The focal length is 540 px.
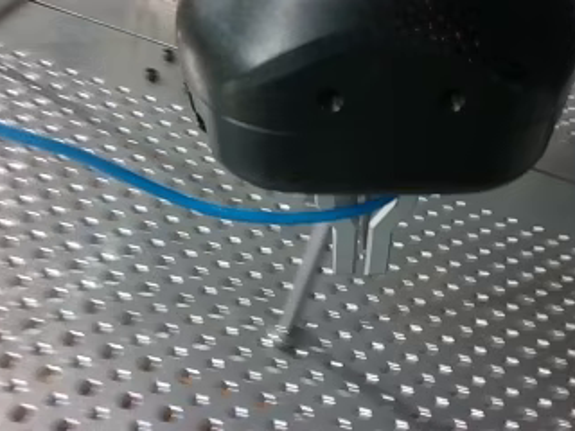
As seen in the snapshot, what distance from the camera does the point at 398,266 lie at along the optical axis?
0.34 meters

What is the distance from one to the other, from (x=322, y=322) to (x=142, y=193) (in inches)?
5.41

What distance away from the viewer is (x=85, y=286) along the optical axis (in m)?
0.30

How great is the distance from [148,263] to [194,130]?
0.12m

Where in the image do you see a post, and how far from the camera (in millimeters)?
[297,297], 265 millimeters

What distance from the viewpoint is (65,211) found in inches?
12.82

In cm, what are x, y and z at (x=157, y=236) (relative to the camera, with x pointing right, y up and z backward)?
(-7.6, -1.2, -32.5)

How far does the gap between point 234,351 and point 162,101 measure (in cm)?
20.5

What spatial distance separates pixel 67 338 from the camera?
0.27 meters

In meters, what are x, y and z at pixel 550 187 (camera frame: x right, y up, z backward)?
(0.210, 0.022, -0.427)

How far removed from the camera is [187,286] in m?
0.31

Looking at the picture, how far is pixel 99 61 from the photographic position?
0.42 metres

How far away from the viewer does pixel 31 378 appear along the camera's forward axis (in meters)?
0.26

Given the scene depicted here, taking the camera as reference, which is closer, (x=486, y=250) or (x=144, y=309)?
(x=144, y=309)

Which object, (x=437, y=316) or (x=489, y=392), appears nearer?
(x=489, y=392)

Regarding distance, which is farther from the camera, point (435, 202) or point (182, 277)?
point (435, 202)

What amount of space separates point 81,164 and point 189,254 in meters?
0.09

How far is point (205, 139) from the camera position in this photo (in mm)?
388
